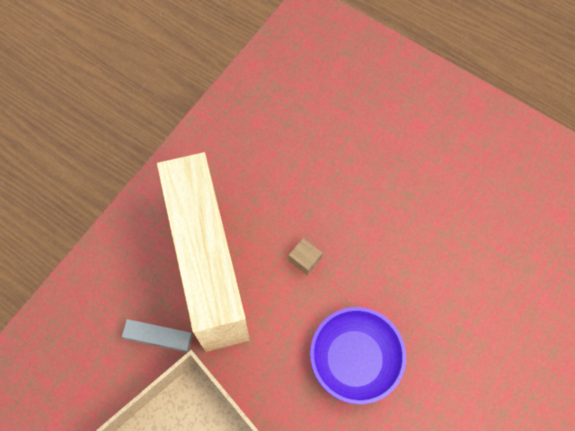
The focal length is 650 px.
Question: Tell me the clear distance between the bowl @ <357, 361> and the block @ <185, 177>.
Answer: 80 mm

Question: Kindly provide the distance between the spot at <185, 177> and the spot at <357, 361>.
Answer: 324 mm

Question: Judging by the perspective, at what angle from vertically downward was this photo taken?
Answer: 21°

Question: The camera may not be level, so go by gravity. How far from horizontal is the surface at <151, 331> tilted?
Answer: 0°

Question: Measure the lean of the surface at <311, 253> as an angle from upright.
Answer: 90°

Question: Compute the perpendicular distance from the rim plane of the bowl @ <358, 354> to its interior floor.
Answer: 34 mm

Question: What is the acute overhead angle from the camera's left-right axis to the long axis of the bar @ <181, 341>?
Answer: 12°

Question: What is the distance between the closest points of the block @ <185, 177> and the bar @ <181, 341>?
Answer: 11 mm

